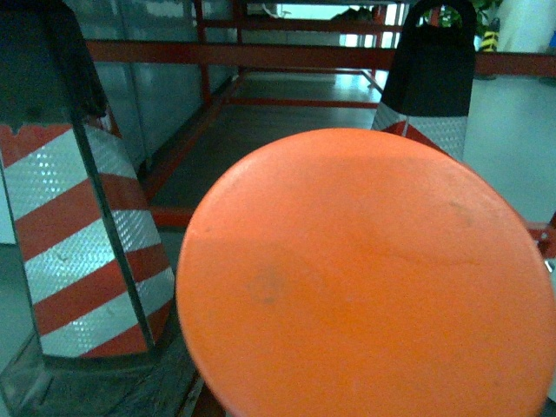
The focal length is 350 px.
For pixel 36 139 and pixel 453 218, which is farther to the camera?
pixel 36 139

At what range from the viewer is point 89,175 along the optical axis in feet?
1.60

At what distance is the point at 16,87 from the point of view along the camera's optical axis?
427 mm

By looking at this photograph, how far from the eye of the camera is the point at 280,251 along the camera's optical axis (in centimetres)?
7.6

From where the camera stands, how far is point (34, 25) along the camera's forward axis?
41.0 centimetres

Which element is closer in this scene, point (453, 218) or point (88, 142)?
point (453, 218)

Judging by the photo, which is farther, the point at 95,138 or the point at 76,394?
the point at 76,394

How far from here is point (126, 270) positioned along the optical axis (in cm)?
56.4

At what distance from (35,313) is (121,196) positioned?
0.802ft

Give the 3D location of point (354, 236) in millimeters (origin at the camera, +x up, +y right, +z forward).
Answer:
(-4, 15, 75)

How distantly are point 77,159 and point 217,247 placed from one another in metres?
0.48

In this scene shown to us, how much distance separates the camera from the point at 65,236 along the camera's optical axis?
0.52 metres

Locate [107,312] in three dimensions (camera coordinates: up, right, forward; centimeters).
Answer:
(-16.0, -29.8, 58.4)

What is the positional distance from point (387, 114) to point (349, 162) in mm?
509

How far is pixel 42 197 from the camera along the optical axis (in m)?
0.49

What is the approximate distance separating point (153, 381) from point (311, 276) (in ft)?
0.14

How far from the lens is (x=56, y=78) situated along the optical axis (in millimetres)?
430
